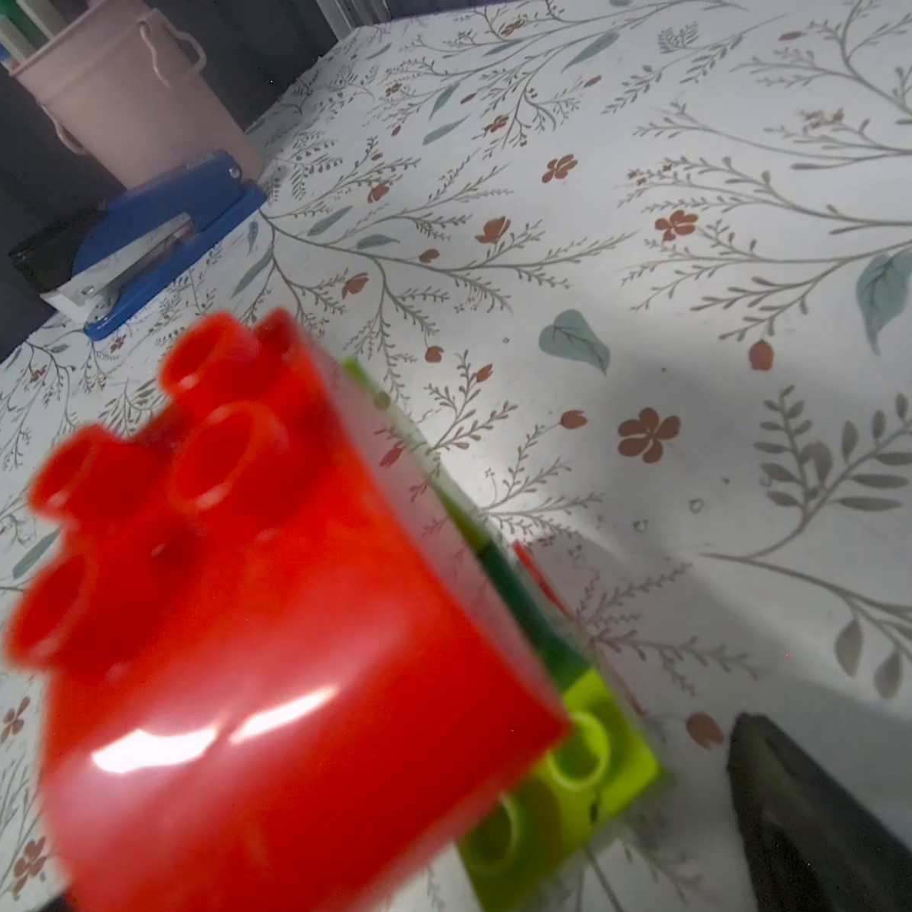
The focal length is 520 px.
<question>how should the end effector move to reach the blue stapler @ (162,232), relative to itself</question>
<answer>Left 23.8 centimeters, up 5.6 centimeters, forward 30.4 centimeters</answer>
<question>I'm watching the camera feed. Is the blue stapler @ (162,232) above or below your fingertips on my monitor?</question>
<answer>Above</answer>
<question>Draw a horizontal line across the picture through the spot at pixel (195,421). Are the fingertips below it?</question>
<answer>Yes</answer>
